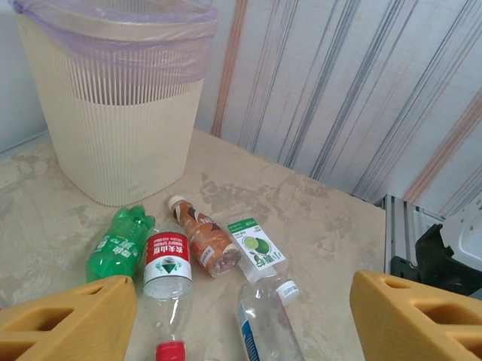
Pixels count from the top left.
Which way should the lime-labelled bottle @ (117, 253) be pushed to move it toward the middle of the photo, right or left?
right
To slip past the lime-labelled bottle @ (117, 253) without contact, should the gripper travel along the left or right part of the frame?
right
